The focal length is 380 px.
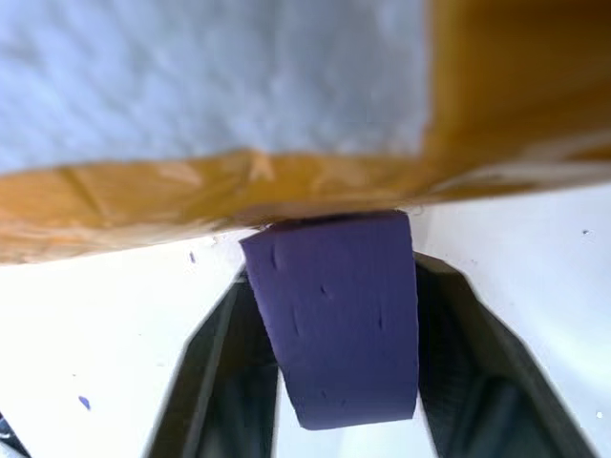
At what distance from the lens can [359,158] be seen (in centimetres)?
6.7

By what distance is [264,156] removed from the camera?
7.1 cm

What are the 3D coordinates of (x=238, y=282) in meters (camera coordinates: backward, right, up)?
(-0.084, -0.015, -0.012)

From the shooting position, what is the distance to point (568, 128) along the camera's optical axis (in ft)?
0.160

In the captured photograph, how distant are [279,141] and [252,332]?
0.037 metres

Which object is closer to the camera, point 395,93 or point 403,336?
point 395,93

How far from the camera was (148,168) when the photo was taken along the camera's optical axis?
69mm

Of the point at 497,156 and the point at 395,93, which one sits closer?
the point at 395,93

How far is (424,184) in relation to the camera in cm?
7.5

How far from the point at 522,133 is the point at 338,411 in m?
0.059

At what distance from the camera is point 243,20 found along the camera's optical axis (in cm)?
5.4

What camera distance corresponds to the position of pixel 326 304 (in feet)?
0.219

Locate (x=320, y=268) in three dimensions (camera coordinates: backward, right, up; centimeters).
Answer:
(-6.6, 0.3, -0.7)

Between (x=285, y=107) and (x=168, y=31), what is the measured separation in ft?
0.070

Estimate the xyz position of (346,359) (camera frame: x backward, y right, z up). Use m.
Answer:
(-0.070, 0.008, -0.024)

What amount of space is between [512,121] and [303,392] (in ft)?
0.190

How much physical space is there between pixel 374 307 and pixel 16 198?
6.6cm

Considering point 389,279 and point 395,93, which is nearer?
point 395,93

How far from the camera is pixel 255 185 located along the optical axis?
0.074 metres

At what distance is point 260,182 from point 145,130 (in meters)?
0.022

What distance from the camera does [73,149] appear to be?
0.062m
